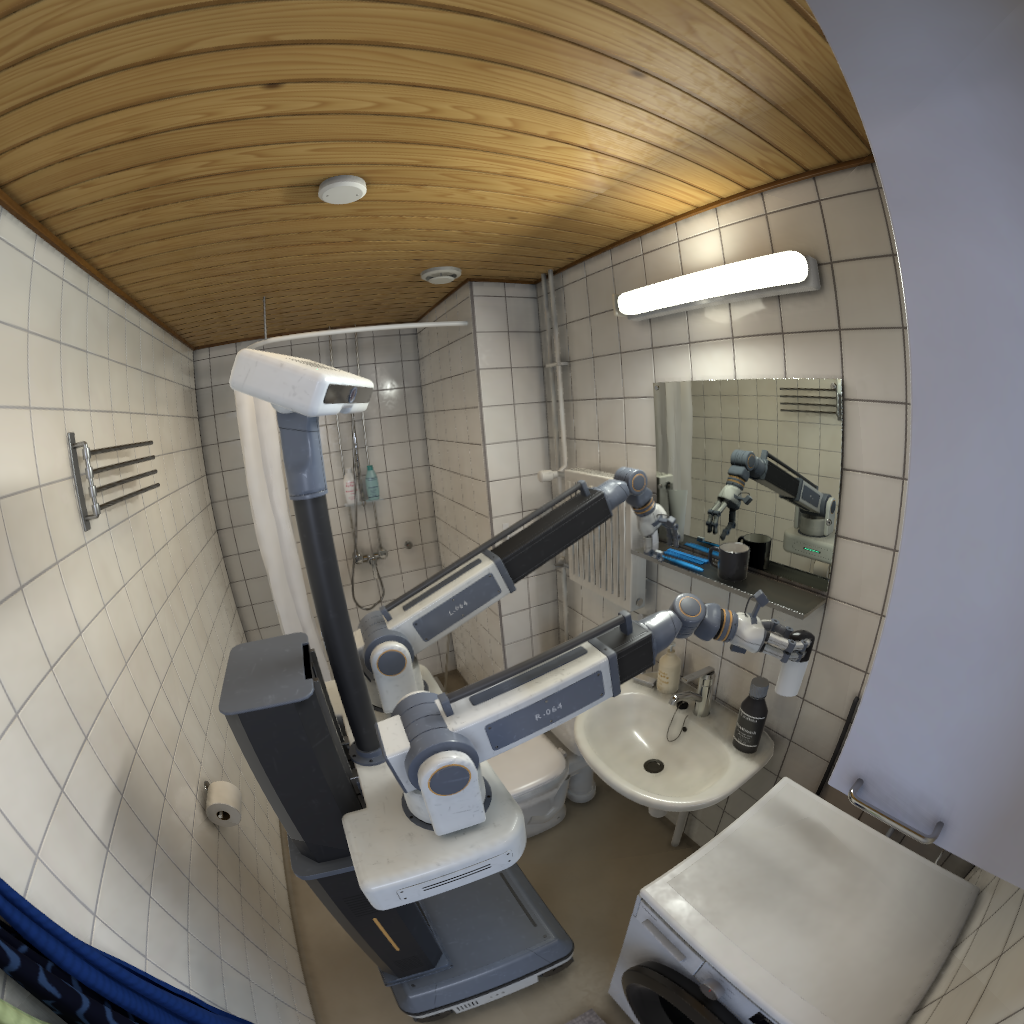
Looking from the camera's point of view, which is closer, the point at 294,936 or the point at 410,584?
the point at 294,936

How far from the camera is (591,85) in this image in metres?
0.463

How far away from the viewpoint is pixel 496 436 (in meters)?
1.771

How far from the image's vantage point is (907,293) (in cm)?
24.3

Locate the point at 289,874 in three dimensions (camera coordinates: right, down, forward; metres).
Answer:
(-0.917, 1.494, 1.258)

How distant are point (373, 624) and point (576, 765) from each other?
43.94 inches

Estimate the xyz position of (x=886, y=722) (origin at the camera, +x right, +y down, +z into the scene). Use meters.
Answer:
(0.384, 0.216, 0.310)

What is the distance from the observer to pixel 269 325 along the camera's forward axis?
1782 millimetres

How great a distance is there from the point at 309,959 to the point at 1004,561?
2.011 metres

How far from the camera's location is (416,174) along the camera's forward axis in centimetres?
73.4

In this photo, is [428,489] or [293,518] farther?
[428,489]

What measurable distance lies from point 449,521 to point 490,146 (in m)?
1.861

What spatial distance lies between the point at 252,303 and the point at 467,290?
0.853 meters

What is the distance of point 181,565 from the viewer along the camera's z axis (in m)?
1.343

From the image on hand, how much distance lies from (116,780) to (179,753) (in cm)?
39.5

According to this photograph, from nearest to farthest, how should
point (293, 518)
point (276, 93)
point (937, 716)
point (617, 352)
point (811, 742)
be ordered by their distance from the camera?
point (937, 716) < point (276, 93) < point (811, 742) < point (617, 352) < point (293, 518)

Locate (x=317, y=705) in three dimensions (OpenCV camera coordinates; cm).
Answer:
(-29.4, 29.3, 59.1)

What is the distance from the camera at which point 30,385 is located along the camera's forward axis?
1.515ft

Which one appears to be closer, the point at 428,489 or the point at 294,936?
the point at 294,936

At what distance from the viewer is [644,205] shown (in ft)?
3.113

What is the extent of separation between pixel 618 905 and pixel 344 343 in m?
2.832

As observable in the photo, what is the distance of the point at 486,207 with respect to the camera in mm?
949

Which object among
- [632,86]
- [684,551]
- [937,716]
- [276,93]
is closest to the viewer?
[937,716]
